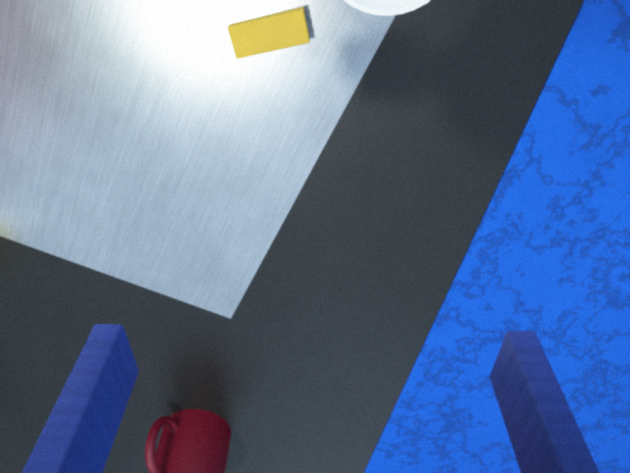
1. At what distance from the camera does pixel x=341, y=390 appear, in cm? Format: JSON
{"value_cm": 54.5}
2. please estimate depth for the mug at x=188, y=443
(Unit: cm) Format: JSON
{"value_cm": 52.4}
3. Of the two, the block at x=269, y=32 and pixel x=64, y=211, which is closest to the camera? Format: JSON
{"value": "block at x=269, y=32"}
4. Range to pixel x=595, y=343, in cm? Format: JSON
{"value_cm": 151.7}
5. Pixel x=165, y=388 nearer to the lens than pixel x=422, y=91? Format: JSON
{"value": false}
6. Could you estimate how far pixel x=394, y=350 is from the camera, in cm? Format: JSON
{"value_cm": 51.2}
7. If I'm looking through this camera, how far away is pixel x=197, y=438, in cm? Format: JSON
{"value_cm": 53.1}
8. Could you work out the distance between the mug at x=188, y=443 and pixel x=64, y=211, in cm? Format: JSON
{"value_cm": 28.1}
